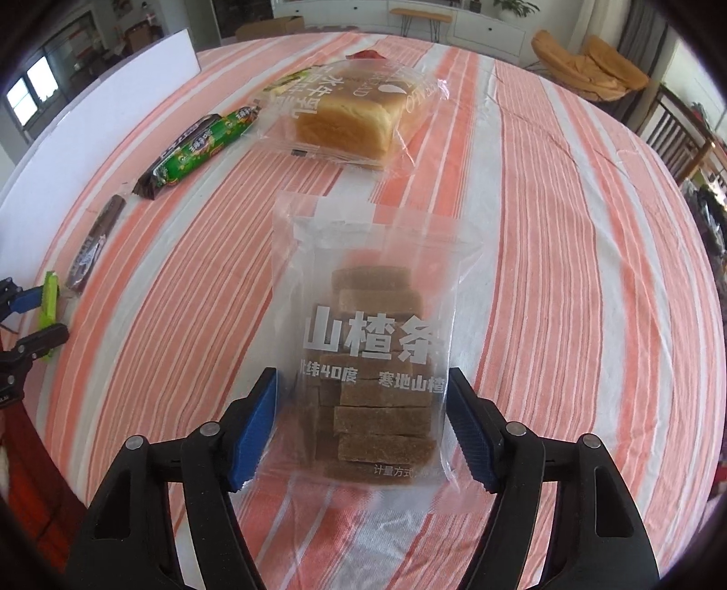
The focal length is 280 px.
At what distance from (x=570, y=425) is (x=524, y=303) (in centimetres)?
7.0

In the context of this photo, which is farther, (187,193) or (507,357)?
(187,193)

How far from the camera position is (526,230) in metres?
0.15

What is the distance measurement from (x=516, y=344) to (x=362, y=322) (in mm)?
77

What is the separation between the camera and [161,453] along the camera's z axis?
59mm

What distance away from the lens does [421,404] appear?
0.10 m

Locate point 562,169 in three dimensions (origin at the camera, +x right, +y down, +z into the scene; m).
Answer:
(0.170, -0.109, 0.177)

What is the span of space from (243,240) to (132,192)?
15.3cm

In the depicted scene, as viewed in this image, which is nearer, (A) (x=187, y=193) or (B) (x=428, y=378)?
(B) (x=428, y=378)

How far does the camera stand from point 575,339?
0.393 ft

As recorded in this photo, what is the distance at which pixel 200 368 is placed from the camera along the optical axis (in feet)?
0.39

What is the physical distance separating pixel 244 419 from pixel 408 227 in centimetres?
12.0

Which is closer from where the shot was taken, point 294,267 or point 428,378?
point 428,378

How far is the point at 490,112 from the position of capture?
0.680ft

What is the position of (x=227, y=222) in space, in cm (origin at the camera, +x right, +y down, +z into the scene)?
(-8.3, -4.5, 15.3)

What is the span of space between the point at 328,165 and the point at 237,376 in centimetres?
13.9

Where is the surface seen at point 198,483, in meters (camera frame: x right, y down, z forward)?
(-0.040, 0.046, 0.048)

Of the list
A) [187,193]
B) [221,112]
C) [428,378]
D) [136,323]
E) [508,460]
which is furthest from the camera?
[221,112]

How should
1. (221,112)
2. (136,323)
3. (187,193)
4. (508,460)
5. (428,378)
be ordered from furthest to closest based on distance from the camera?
(221,112), (187,193), (136,323), (428,378), (508,460)

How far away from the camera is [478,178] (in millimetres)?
165

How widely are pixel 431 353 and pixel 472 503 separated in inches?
2.91

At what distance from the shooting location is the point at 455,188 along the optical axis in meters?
0.16

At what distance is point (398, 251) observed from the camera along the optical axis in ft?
0.44
